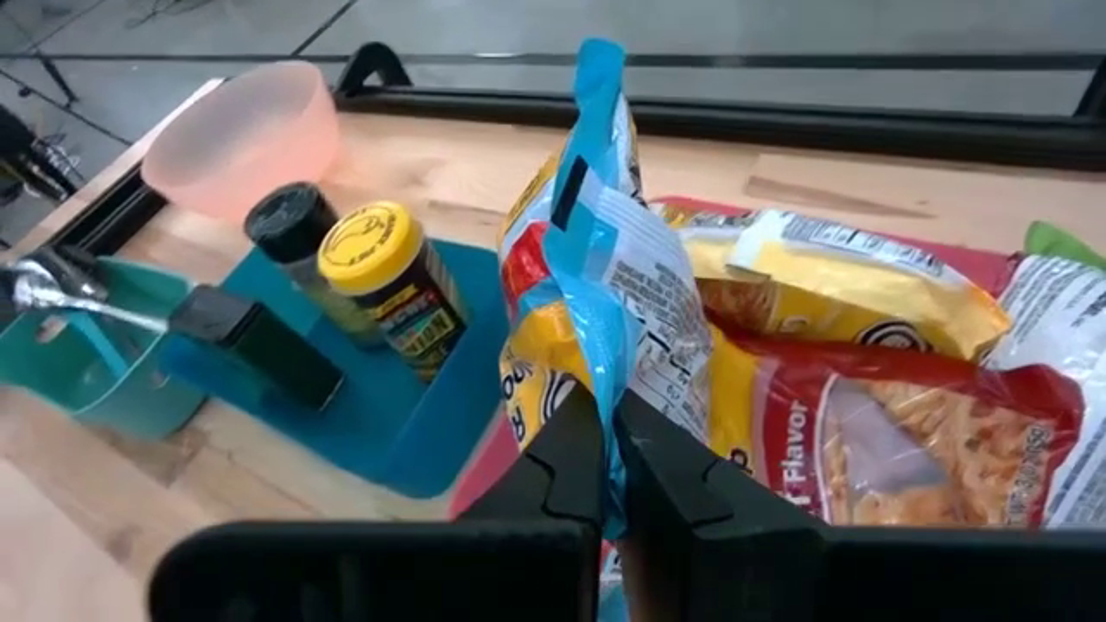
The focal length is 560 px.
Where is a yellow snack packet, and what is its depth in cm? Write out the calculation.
Location: (804, 277)
Opposite edges: (824, 339), (841, 226)
Apparent size = sqrt((841 - 824)**2 + (339 - 226)**2) = 114 px
Real size ~ 3.6 cm
Distance = focal length * real size / apparent size = 560 * 3.6 / 114 = 17.7 cm
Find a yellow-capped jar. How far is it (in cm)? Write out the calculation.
Location: (382, 266)
Opposite edges: (370, 314), (434, 251)
Apparent size = sqrt((434 - 370)**2 + (314 - 251)**2) = 90 px
Real size ~ 4.2 cm
Distance = focal length * real size / apparent size = 560 * 4.2 / 90 = 26.1 cm
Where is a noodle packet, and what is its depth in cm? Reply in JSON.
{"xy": [605, 308], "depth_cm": 10.3}
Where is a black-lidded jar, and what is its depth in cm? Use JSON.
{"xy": [289, 222], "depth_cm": 28.9}
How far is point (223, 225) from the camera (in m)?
0.514
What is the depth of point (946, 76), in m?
1.584
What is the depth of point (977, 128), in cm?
31.2
